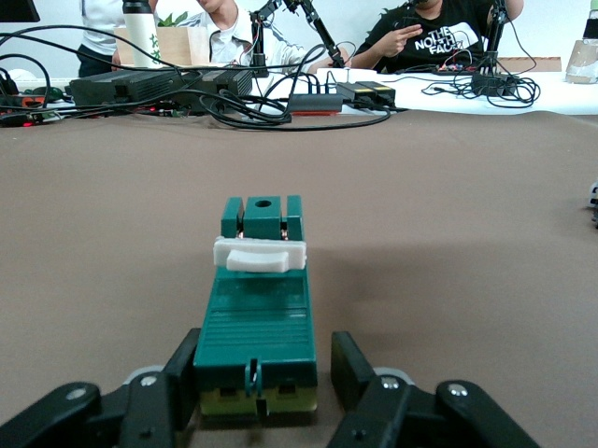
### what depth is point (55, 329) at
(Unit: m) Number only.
0.180

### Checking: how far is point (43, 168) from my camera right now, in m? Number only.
0.393

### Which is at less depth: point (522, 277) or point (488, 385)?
point (488, 385)

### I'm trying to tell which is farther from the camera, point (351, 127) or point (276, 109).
point (276, 109)

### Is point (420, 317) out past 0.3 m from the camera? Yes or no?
no

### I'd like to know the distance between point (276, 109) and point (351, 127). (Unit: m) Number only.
0.166

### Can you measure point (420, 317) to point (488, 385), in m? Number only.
0.043

